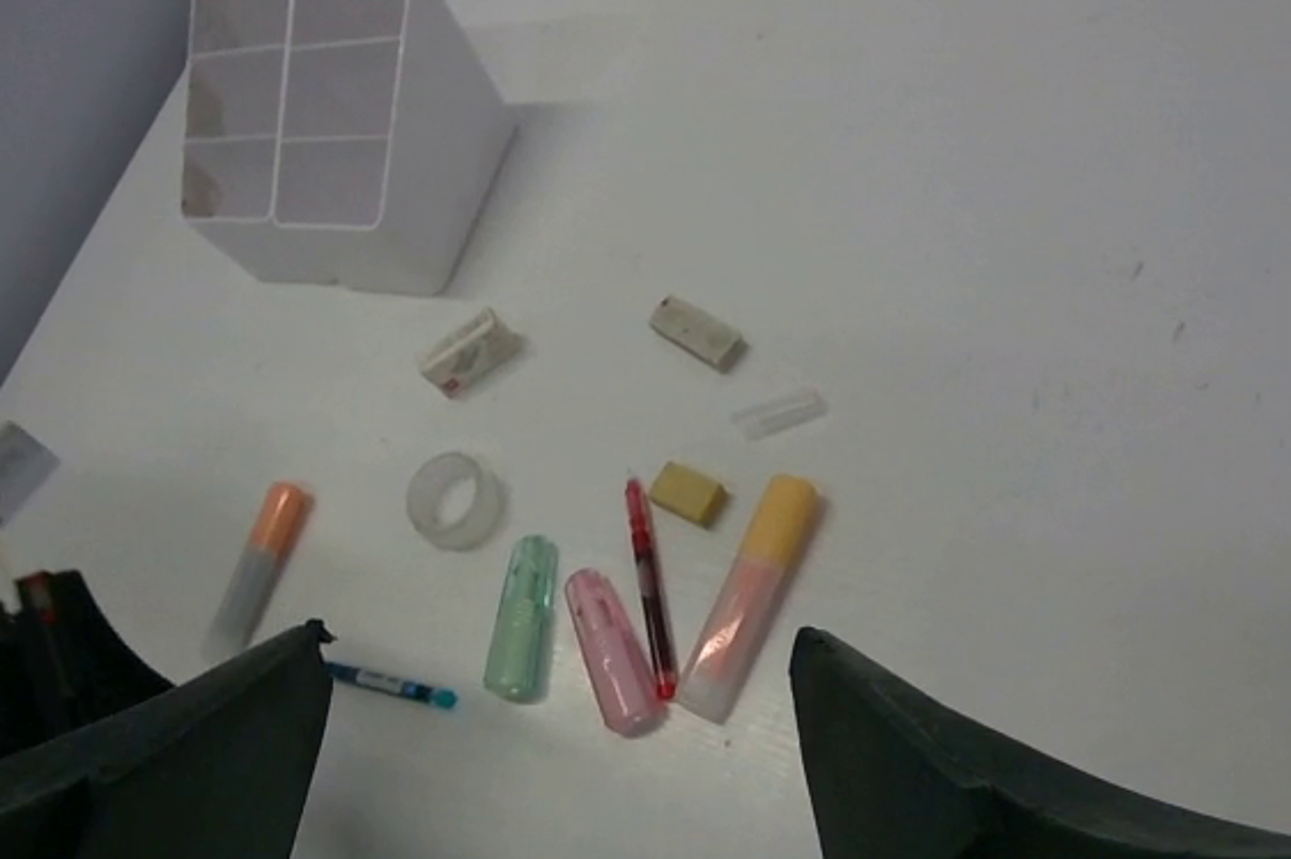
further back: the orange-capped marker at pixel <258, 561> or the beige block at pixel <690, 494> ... orange-capped marker
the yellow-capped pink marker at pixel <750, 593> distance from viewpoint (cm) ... 40.6
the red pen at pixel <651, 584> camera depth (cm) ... 43.7
